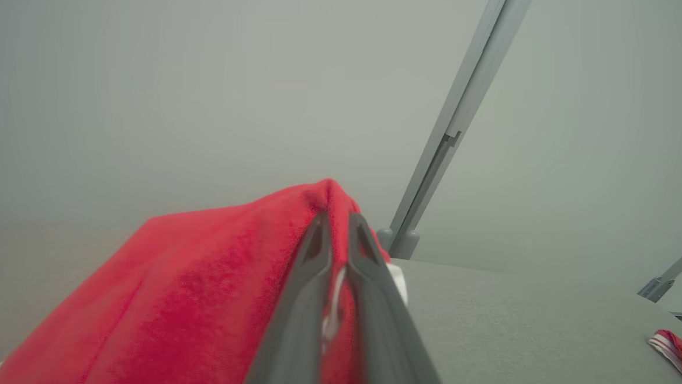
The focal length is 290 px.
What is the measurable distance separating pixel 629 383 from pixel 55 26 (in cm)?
88.6

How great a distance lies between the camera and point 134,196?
56.8 centimetres

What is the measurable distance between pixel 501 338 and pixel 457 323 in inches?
1.97

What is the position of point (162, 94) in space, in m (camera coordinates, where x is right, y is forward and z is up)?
(-0.299, 0.484, 0.163)

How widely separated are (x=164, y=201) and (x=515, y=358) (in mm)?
633

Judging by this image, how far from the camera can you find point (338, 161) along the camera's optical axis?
581 millimetres

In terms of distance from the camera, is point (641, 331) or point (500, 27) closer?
point (641, 331)

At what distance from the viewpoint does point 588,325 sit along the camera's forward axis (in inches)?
14.27

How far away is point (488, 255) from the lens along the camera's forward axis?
76.1 cm

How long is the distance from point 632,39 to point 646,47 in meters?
0.040

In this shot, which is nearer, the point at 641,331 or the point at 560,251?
the point at 641,331

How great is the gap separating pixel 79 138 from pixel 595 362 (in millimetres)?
829

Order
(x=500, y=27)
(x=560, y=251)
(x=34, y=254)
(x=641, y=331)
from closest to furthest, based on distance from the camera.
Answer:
(x=34, y=254), (x=641, y=331), (x=500, y=27), (x=560, y=251)

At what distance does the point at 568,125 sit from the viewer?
58.9cm

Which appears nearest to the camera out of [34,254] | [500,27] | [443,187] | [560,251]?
[34,254]

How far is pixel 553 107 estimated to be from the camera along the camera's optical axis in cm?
56.7

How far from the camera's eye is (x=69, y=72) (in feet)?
1.475

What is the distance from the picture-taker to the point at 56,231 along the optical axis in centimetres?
28.6

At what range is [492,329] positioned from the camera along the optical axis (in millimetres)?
307

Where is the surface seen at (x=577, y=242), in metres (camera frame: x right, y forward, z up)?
(0.648, 0.760, -0.138)

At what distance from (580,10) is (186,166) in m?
0.762

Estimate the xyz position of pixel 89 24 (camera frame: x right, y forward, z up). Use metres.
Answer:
(-0.378, 0.423, 0.252)

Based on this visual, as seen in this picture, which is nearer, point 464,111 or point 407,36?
point 407,36
